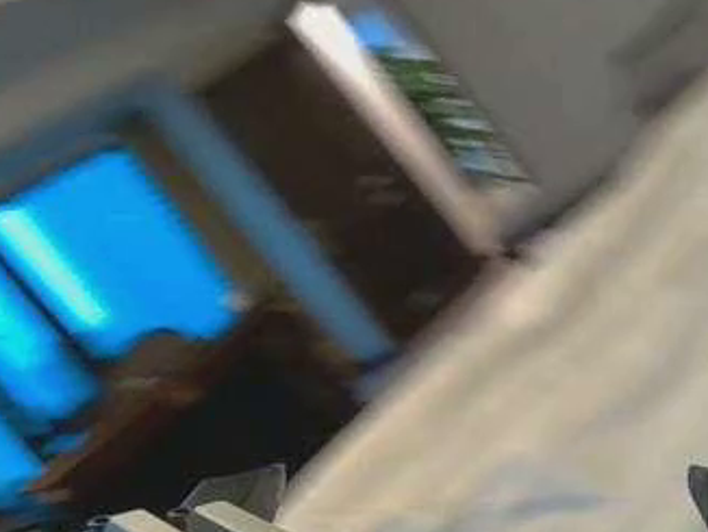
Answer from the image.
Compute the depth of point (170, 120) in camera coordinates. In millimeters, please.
4687 mm

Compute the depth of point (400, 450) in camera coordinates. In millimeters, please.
571 mm

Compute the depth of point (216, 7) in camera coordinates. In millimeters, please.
4811 mm

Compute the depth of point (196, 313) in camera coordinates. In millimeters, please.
4633 mm

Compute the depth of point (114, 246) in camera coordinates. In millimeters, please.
4470 mm

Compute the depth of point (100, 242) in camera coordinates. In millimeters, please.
4424 mm

